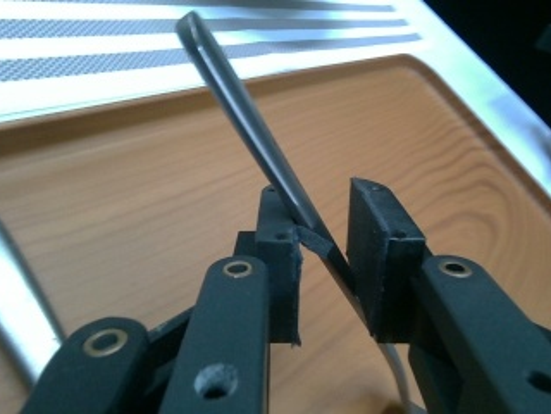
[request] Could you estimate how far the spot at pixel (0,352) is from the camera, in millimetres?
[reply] 95 millimetres
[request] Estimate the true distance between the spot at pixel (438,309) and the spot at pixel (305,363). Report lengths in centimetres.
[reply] 8.4 centimetres
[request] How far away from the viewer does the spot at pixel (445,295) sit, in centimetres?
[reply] 6.4 centimetres
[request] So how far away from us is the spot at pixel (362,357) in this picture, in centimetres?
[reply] 14.9 centimetres
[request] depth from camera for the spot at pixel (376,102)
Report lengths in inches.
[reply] 10.7 inches
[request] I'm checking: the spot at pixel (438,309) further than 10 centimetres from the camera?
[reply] no
